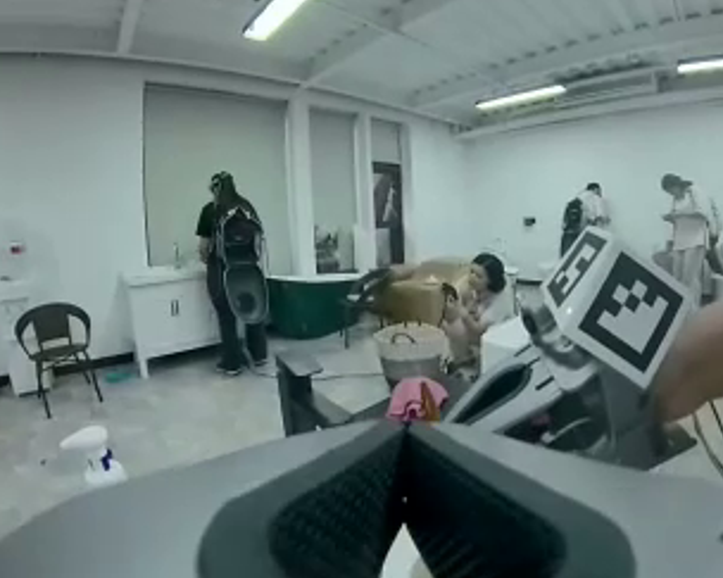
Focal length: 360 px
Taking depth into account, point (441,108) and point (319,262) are 2.53 metres apart.
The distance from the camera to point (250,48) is 2.89 metres.
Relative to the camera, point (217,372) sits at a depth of 2.77 metres.
